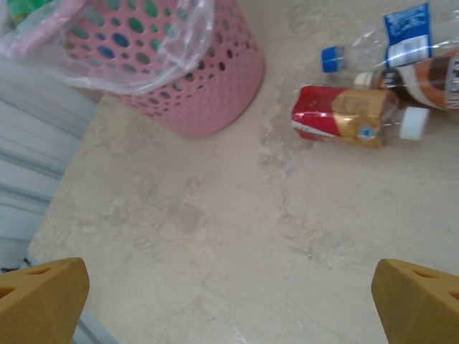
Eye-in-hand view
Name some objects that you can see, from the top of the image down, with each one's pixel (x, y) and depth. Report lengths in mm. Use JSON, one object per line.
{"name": "pink plastic basket", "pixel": [124, 37], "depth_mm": 258}
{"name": "clear plastic bag", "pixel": [120, 46], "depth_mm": 263}
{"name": "clear plastic bottle", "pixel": [368, 52], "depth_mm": 323}
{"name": "brown plastic bottle", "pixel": [434, 82], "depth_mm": 253}
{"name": "clear plastic bottle", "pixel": [367, 118], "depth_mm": 269}

